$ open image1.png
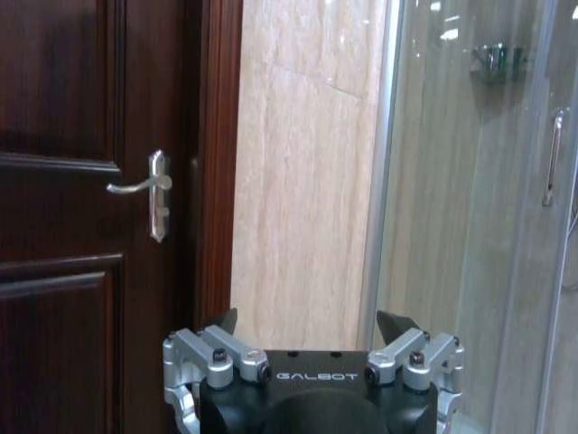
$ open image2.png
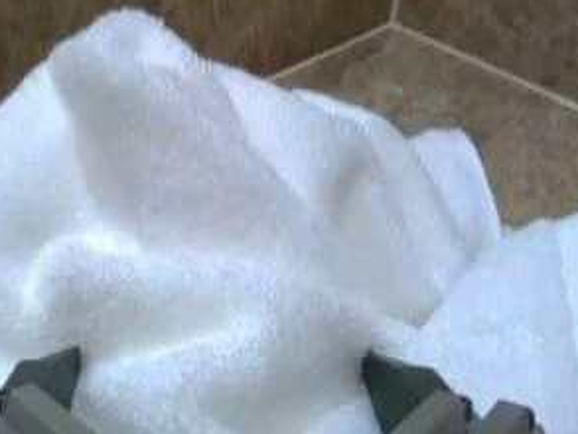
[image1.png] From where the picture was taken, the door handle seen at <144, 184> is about 59.0cm away.
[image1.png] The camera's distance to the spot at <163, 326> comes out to 69.4cm.
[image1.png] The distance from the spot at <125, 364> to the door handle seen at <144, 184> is 31.3cm.
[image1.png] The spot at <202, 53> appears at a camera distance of 58.8cm.
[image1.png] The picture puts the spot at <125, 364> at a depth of 65.9cm.
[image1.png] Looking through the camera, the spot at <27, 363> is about 55.6cm away.
